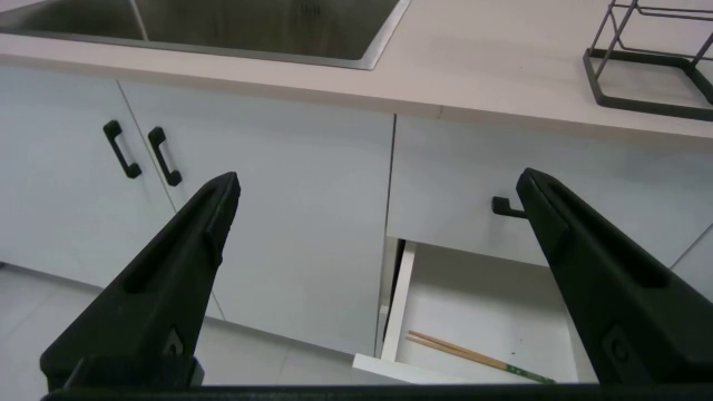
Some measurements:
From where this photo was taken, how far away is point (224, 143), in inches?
Its depth is about 21 in.

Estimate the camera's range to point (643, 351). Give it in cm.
About 7 cm.

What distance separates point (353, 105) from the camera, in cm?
Somewhere near 42 cm.

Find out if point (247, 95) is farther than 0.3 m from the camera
Yes

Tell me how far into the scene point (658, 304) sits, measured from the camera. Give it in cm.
Point (658, 304) sits about 7 cm away.

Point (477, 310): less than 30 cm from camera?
No

